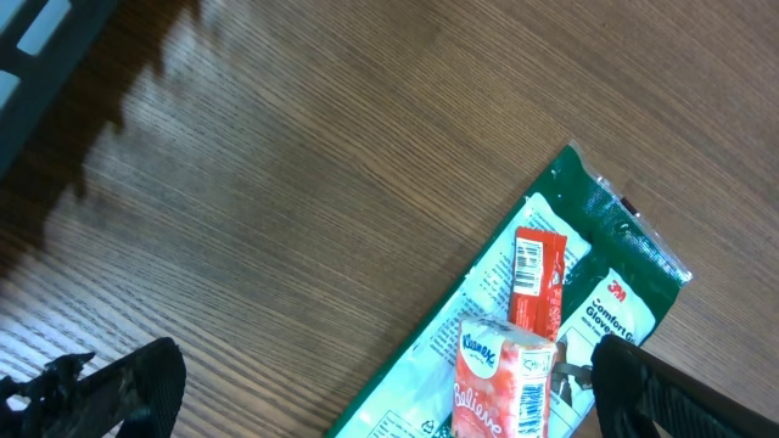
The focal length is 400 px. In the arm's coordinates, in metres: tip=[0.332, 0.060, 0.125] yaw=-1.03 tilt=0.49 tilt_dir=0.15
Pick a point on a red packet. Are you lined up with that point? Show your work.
Red packet: pixel (539, 260)
Where the gripper would land: (340, 274)
Offset right in the image ≈ 0.115 m
Offset up in the image ≈ 0.009 m
Image right, in the arm's axes = (cos(yaw), sin(yaw)) = (cos(-1.03), sin(-1.03)) = (0.515, -0.857)
Image up, in the arm's axes = (-sin(yaw), cos(yaw)) = (0.857, 0.515)
Move = offset right × image right + offset up × image up = 0.115 × (0.515, -0.857) + 0.009 × (0.857, 0.515) = (0.067, -0.094) m
Target = tip + move = (0.332, 0.060) + (0.067, -0.094) = (0.399, -0.034) m
Distance to move = √(0.067² + (-0.094)²) = 0.115 m
Lined up (within 0.02 m)? 0.115 ≥ 0.02, so no
